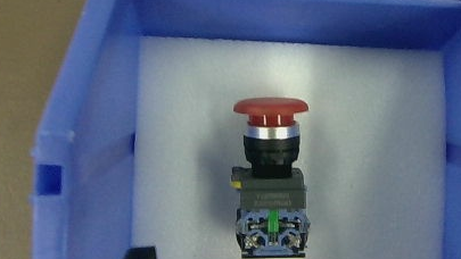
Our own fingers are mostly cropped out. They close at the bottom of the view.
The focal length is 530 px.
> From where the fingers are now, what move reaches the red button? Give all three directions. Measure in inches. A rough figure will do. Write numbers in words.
Left one inch, then up one inch, then forward four inches
